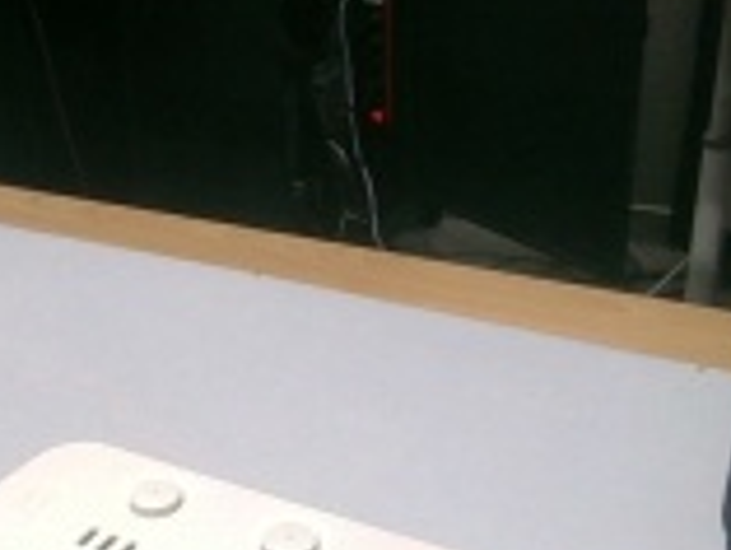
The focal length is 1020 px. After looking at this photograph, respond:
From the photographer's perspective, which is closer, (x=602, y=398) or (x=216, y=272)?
(x=602, y=398)

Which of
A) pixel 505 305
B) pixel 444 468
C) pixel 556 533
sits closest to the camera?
pixel 556 533

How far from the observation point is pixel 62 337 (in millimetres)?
438

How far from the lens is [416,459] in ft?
1.169

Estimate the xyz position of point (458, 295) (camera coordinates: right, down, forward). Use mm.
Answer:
(42, 10, 512)

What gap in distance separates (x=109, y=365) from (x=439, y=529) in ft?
0.533

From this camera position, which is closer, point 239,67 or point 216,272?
point 216,272

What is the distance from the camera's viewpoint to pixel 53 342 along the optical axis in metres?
0.435

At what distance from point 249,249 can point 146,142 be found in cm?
101.4

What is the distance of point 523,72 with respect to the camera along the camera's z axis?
189.7 centimetres

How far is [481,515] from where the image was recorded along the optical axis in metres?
0.329

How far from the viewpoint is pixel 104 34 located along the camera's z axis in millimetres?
1390

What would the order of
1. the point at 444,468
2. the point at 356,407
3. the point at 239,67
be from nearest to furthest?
the point at 444,468 < the point at 356,407 < the point at 239,67

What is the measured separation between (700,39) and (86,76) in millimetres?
992

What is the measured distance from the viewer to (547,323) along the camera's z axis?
1.578ft

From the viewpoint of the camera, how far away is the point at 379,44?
2.081m

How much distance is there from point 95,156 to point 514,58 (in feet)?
2.729

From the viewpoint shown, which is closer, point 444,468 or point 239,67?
point 444,468

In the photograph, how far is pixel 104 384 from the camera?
39.9 centimetres

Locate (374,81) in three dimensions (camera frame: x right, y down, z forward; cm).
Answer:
(1.1, -39.0, 209.9)

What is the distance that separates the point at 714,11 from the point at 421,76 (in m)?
0.546

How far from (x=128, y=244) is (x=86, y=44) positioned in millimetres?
882

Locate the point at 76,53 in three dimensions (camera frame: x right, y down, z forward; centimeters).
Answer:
(-39.2, -30.4, 134.1)
